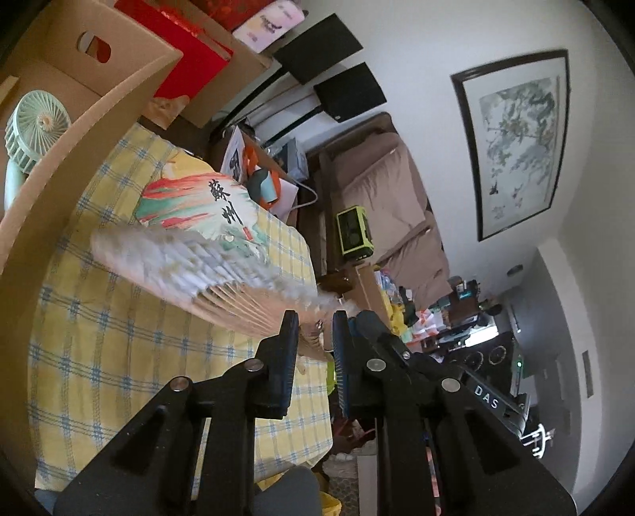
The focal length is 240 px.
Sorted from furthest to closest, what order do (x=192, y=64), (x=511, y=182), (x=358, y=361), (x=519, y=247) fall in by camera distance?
(x=519, y=247), (x=511, y=182), (x=192, y=64), (x=358, y=361)

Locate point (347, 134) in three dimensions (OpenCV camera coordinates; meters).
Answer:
(0.143, -0.555, 1.021)

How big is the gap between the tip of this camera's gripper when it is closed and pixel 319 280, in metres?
0.540

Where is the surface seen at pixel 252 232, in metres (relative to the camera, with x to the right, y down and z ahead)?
(-0.091, -0.034, 0.344)

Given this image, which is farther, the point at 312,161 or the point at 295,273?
the point at 312,161

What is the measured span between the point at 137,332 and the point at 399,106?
1.208m

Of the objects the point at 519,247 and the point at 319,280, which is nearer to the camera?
the point at 319,280

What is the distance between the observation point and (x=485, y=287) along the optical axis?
126.52 inches

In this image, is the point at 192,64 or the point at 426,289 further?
the point at 426,289

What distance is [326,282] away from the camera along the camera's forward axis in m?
0.660

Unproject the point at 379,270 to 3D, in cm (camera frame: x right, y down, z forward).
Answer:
(33.6, 7.4, 126.1)

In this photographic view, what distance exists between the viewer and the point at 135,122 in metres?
0.209

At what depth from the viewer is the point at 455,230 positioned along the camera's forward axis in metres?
1.828

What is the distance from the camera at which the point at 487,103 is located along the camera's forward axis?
33.84 inches

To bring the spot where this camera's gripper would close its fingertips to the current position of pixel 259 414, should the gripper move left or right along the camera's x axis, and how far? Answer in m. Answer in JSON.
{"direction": "left", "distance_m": 0.017}

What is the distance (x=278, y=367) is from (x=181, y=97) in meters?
0.582

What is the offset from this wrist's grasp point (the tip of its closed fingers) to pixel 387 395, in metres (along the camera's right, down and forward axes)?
(0.022, 0.007, -0.068)

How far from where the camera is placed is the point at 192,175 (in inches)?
10.98

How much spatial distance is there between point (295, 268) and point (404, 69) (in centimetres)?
97.8

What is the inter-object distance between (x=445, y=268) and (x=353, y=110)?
5.363 feet

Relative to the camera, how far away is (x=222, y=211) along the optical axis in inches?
12.05

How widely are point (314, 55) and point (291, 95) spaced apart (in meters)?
0.363

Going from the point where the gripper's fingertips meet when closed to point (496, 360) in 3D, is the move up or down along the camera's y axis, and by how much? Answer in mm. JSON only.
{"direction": "down", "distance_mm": 54}

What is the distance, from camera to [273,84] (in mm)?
809

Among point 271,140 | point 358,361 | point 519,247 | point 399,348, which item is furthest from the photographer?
point 519,247

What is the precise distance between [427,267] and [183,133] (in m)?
1.691

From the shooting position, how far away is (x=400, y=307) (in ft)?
4.221
